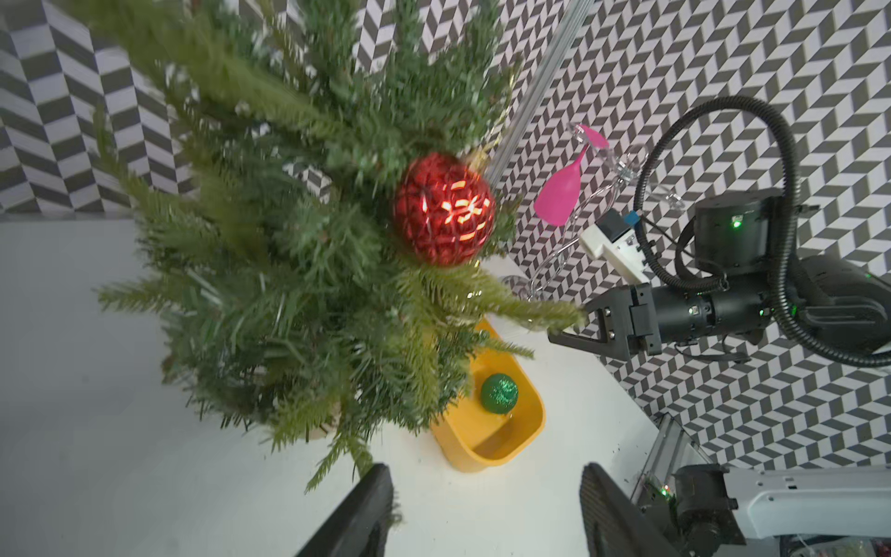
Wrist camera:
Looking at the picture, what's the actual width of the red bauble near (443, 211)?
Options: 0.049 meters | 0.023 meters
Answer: 0.049 meters
